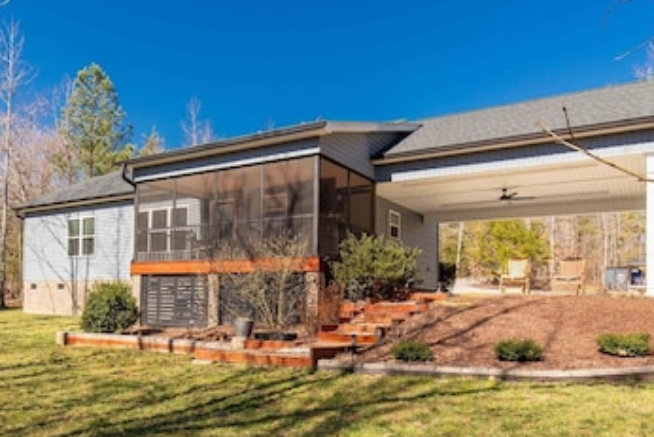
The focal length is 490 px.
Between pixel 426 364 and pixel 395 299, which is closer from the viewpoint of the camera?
pixel 426 364

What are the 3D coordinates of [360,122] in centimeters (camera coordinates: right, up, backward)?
(65, 206, -1139)

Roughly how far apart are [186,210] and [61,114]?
20242mm

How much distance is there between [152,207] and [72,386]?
29.8 feet

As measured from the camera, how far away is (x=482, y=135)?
37.8ft

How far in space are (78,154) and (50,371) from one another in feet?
80.6

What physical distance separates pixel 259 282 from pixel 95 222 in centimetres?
1014

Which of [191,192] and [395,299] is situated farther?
[191,192]

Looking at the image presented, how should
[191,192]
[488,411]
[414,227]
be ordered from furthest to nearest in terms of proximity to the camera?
1. [414,227]
2. [191,192]
3. [488,411]

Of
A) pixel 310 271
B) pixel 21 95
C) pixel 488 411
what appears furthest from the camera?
pixel 21 95

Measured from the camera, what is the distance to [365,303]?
9410 mm

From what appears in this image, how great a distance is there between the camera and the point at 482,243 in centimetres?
2757

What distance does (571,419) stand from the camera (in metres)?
4.78

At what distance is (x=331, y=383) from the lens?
626 cm

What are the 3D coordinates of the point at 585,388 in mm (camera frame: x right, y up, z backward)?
(2855, -1942, -5701)

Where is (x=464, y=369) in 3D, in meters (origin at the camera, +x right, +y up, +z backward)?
(1.70, -1.95, -6.30)

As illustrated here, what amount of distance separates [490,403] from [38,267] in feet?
58.0

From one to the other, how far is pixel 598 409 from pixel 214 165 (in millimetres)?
9252

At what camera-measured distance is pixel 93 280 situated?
53.5 feet

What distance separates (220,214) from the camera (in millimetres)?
12811

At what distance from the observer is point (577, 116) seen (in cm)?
1110

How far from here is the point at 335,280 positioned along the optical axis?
9692mm

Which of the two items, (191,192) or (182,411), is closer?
(182,411)
